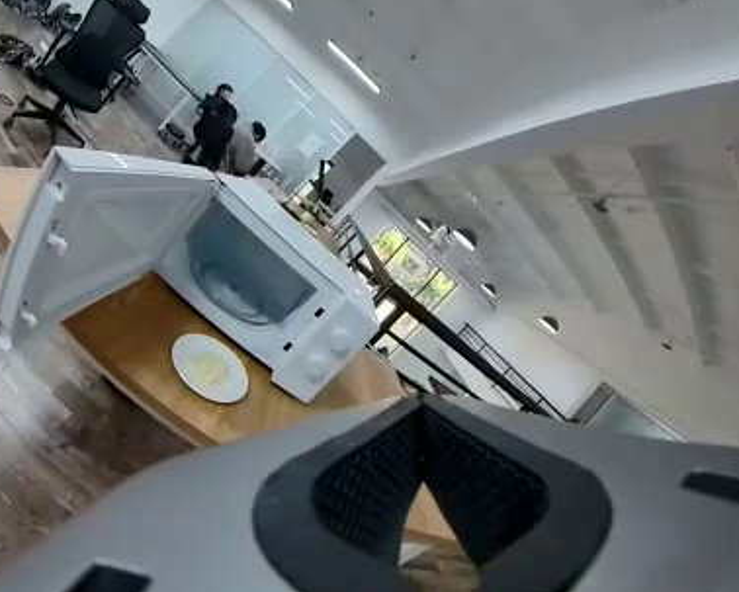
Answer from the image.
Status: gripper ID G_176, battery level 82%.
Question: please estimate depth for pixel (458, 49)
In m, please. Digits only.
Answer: 2.83

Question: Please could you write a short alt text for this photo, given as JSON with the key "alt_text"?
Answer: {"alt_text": "A tilted view of an office with an open white microwave and a white plate on a wooden table, and two people in the background."}

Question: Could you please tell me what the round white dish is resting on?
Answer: The round white dish is resting on the wooden table, in front of the open microwave.

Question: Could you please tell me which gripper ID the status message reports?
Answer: The status message reports the gripper ID as G_176.

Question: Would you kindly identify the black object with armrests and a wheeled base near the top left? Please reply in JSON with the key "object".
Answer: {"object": "office chair"}

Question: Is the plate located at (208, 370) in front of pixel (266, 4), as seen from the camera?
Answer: yep

